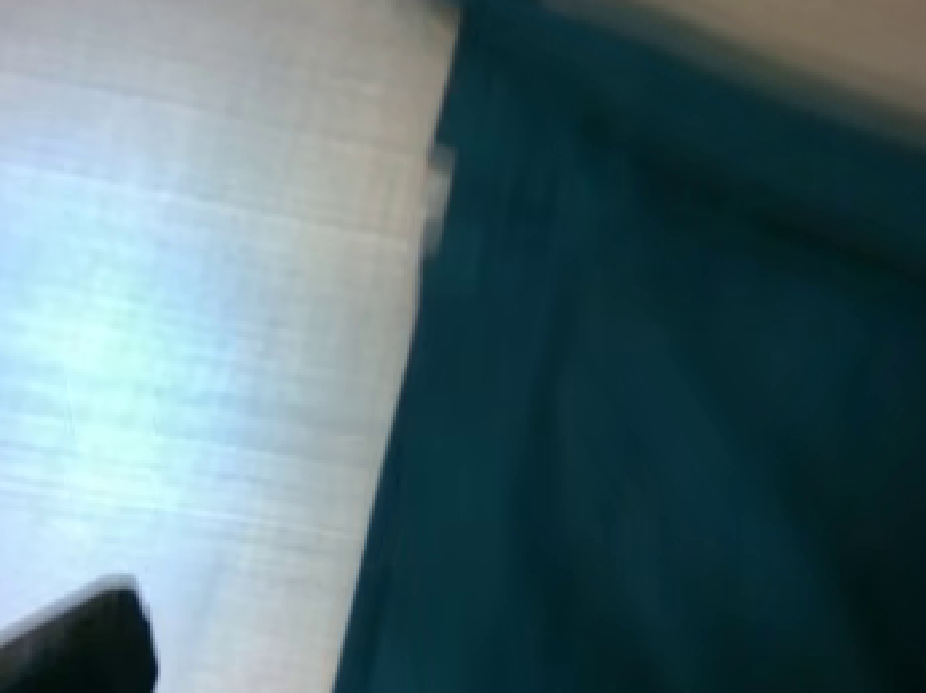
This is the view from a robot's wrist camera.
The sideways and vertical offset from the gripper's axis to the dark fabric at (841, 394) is 8.2 cm to the right and 6.7 cm down.
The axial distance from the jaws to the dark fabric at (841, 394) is 16.2 cm.
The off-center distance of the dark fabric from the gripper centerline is 8.2 cm to the right.
